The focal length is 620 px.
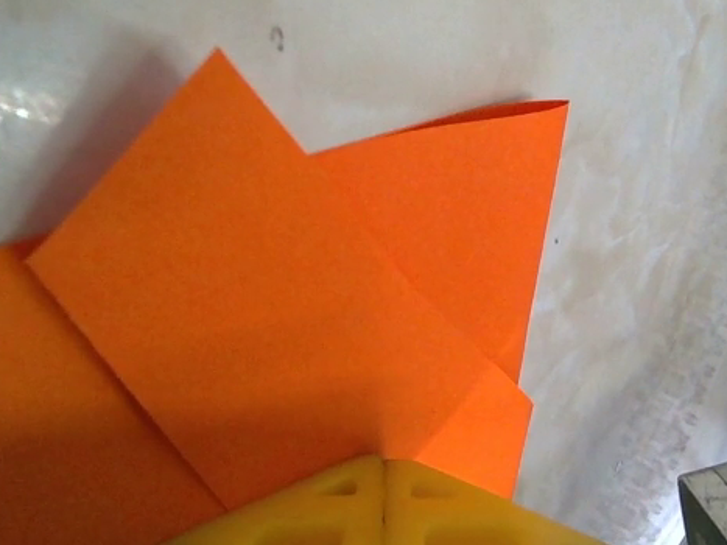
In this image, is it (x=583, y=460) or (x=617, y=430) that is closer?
(x=583, y=460)

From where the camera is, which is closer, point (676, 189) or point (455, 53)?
point (455, 53)

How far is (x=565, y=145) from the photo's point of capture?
110 millimetres

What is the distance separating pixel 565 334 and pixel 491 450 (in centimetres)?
4.2

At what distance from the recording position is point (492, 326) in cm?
10.0

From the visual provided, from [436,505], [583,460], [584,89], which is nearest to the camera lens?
[436,505]

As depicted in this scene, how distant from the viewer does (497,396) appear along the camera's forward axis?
0.107 meters

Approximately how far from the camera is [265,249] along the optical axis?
6.1 cm

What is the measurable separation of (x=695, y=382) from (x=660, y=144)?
0.735 feet

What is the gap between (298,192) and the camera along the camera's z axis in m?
0.061

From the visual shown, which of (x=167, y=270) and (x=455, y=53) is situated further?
(x=455, y=53)

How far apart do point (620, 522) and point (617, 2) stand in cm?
25.6

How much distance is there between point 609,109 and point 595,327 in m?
0.062

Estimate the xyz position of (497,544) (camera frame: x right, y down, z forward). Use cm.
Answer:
(1.6, 3.2, 7.1)

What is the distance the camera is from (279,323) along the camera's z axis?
66mm

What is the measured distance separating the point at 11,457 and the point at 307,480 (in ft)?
0.134

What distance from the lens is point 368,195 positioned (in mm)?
71

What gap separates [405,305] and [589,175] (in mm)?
64

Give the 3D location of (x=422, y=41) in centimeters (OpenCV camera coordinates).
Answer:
(0.7, -2.7, 7.2)

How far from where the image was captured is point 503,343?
0.344 feet

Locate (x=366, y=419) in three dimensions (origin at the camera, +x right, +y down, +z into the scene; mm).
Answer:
(0, 20, 82)

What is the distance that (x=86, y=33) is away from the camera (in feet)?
0.146

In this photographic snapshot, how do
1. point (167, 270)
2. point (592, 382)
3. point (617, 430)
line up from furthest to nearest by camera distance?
point (617, 430) > point (592, 382) > point (167, 270)
